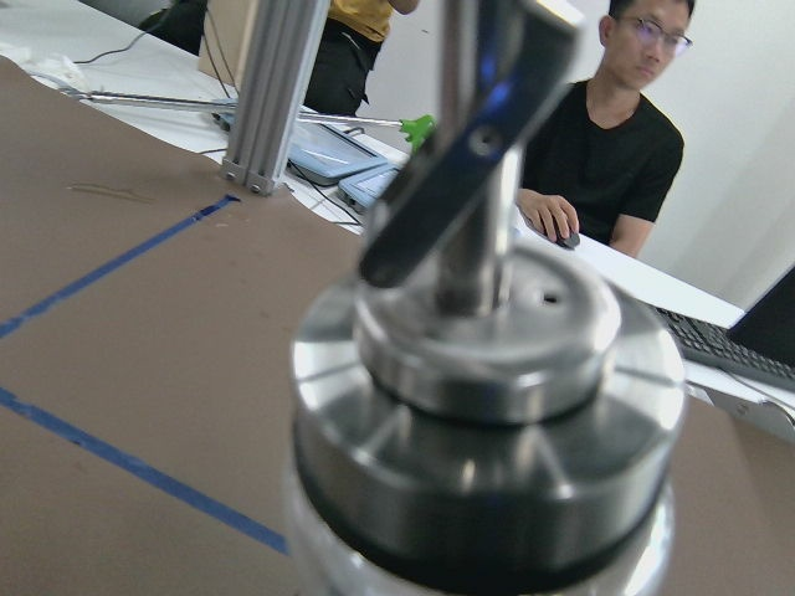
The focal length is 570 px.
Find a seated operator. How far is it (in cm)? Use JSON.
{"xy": [616, 163], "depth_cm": 142.6}
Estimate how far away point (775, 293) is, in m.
0.69
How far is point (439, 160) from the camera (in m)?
0.11
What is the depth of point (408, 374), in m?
0.12
